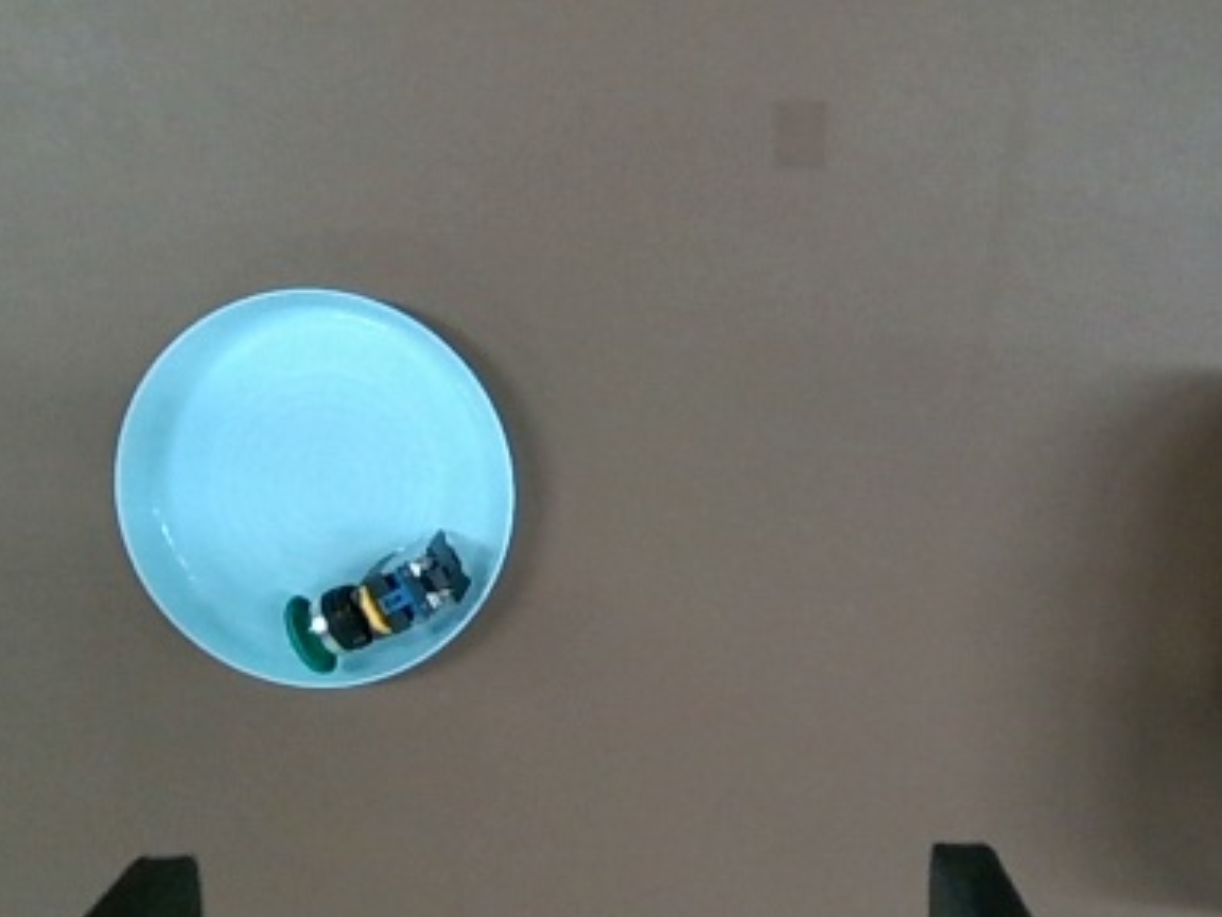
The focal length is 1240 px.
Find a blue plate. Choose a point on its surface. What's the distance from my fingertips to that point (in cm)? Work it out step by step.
Where the fingertips would meet: at (575, 875), depth ≈ 16.4 cm
Blue plate: at (307, 434), depth ≈ 57.6 cm
Ahead = object depth - fingertip depth = 57.6 - 16.4 = 41.2 cm
Right of the fingertips ≈ -15.1 cm
Down from the fingertips ≈ -5.0 cm
Total distance = √(ahead² + right² + down²) = √(41.2² + (-15.1)² + (-5.0)²) = 44.2 cm
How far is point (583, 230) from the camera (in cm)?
56.1
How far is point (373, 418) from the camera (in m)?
0.573
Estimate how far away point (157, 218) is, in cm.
56.9
